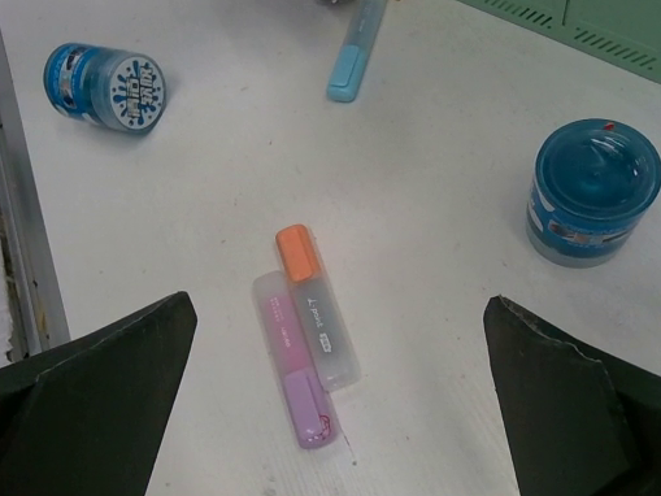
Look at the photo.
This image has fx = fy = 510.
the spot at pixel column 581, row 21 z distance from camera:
353 mm
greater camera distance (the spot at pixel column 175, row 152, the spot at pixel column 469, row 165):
the spot at pixel column 175, row 152
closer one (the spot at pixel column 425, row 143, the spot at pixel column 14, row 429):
the spot at pixel column 14, row 429
